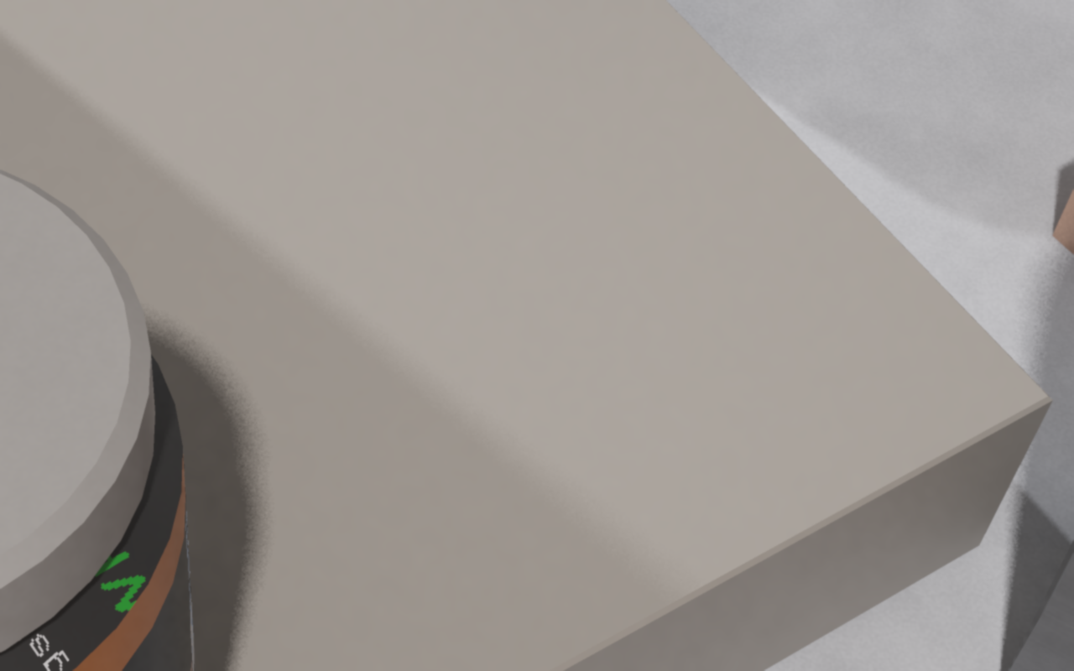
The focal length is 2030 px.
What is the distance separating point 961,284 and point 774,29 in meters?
0.08

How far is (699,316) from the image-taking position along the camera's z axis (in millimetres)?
360

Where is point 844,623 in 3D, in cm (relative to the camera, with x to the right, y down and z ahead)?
(5.7, 5.4, 38.0)

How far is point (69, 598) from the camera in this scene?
0.21 metres

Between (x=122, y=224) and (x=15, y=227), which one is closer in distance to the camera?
(x=15, y=227)

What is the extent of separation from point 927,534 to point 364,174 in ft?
0.40

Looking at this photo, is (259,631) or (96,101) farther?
(96,101)

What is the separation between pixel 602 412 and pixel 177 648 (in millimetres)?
118

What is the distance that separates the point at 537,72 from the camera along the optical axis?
394mm

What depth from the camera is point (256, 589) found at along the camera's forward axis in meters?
0.32

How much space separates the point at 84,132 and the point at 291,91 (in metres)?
0.04

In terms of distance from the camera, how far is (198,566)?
318 mm

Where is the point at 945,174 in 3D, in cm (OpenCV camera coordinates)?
(9.2, -3.6, 45.8)

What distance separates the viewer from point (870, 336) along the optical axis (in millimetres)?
362

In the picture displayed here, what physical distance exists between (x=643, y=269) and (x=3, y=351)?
0.17 m

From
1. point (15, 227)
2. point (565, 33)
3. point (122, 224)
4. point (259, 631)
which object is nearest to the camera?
point (15, 227)

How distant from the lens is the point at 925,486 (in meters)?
0.35

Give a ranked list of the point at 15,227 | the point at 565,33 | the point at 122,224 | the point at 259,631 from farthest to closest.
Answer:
the point at 565,33
the point at 122,224
the point at 259,631
the point at 15,227

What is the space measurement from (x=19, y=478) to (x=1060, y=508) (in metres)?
0.25

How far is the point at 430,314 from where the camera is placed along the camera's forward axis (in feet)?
1.16

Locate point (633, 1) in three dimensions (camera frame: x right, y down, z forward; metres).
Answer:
(0.020, -0.067, 0.410)

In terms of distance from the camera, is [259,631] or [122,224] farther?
[122,224]

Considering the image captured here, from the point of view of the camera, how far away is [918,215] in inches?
17.69
